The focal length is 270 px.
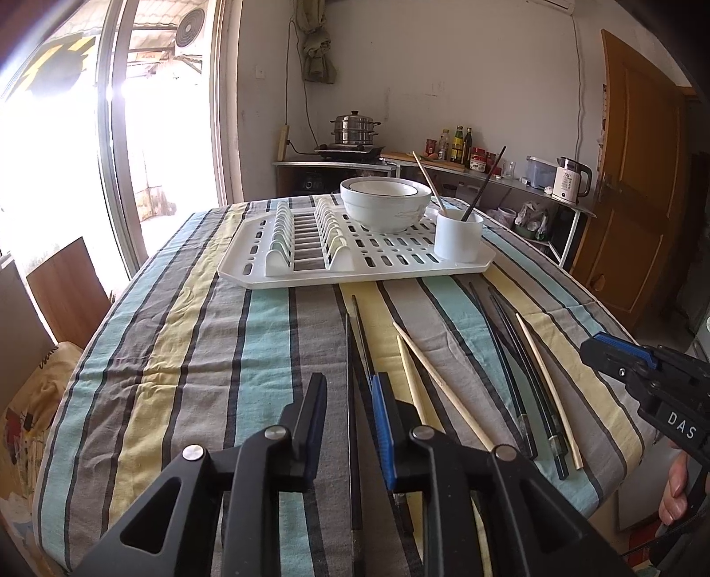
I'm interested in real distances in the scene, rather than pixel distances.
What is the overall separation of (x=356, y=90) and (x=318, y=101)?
0.954ft

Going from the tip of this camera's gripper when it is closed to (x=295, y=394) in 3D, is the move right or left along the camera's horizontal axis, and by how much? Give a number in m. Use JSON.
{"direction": "left", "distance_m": 0.043}

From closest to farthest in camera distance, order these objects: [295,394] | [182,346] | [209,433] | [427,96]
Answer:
[209,433], [295,394], [182,346], [427,96]

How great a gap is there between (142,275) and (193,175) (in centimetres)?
164.9

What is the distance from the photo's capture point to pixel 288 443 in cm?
7.6

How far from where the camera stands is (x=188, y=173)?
5.077 ft

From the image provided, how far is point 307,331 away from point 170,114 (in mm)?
2502

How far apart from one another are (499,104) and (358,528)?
1962 mm

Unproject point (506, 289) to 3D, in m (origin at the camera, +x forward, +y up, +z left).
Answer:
(0.333, 0.030, -0.215)

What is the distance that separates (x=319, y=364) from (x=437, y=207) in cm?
55.4

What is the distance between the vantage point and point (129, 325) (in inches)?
9.77

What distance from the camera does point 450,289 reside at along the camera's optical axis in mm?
322

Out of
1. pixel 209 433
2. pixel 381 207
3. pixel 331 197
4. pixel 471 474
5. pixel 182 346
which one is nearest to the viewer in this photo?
pixel 471 474

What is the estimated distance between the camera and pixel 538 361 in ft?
0.742

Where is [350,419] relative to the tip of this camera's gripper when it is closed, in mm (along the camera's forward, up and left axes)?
(53, -42, 0)

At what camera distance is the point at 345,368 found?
221 millimetres

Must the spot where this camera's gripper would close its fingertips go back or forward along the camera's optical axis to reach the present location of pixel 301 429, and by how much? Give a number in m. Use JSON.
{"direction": "back", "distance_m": 0.047}

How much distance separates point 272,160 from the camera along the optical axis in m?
1.398

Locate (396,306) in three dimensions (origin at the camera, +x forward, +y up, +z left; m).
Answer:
(0.291, 0.004, -0.049)

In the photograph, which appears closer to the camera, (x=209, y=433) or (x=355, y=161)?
(x=209, y=433)

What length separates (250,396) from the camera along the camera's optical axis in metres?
0.194

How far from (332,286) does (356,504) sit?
0.235m

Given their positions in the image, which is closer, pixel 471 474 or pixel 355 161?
pixel 471 474

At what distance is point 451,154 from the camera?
142.4 cm

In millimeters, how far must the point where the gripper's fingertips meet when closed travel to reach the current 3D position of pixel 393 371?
97

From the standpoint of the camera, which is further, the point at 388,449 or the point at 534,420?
the point at 534,420

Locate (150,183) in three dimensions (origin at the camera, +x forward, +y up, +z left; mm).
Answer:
(2291, 1490, 2367)
